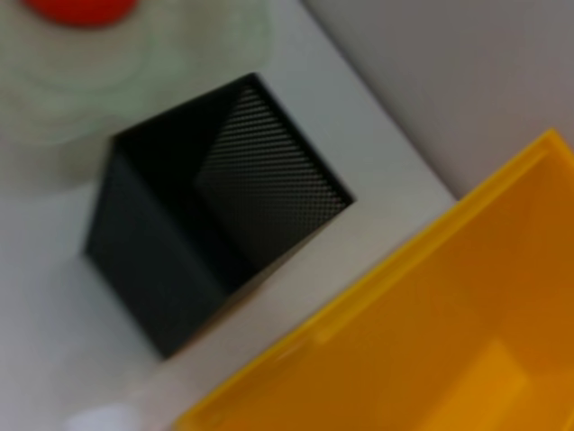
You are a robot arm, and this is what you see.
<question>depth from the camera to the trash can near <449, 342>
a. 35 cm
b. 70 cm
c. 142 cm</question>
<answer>a</answer>
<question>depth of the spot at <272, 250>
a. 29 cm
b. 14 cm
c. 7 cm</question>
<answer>a</answer>
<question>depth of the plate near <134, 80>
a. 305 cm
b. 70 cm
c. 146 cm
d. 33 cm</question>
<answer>d</answer>
